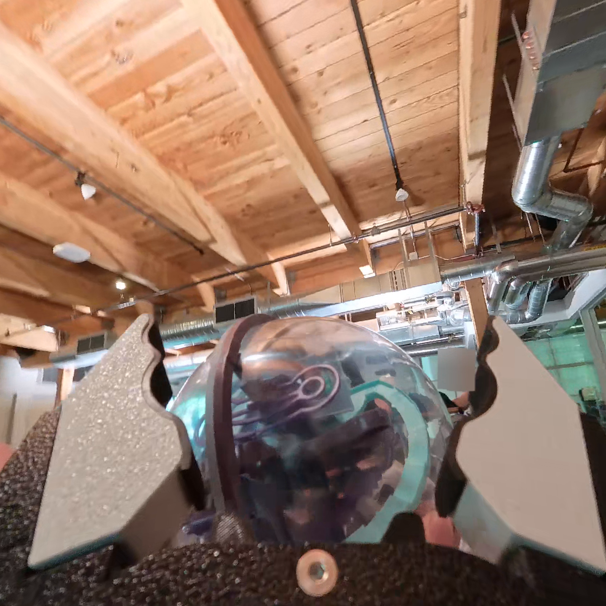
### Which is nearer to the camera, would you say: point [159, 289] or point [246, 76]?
Point [246, 76] is closer to the camera.

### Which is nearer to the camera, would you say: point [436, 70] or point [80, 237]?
Point [436, 70] is closer to the camera.

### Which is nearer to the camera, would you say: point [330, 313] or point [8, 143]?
Point [8, 143] is closer to the camera.

